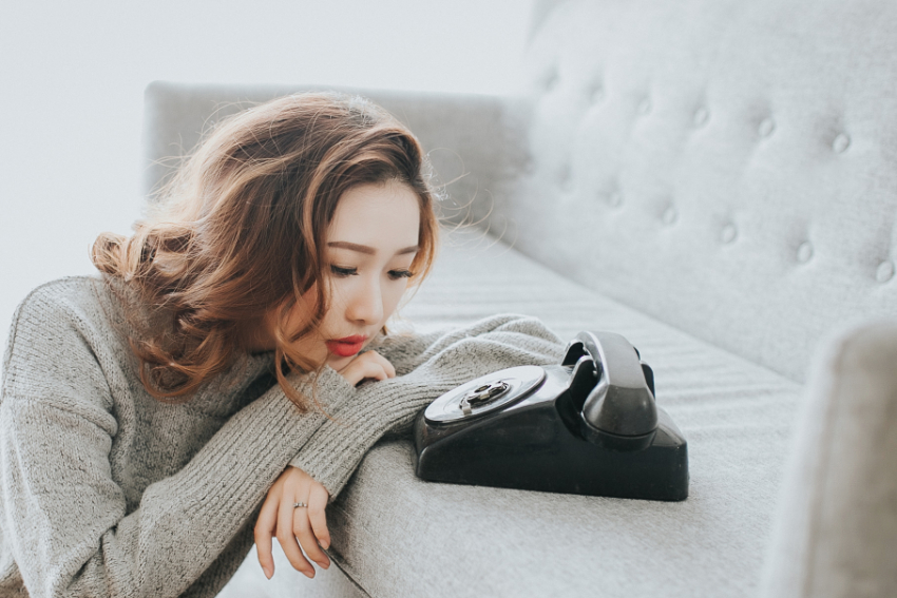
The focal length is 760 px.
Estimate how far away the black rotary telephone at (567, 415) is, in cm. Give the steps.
Edge pixels: (414, 424), (686, 444)
True span across the view ≈ 25.1 cm
Span in the image = √((686 - 414)² + (444 - 424)²) = 273 px
Distance from the camera = focal length · true span / span in the image = 760 · 25.1 / 273 = 69.9 cm
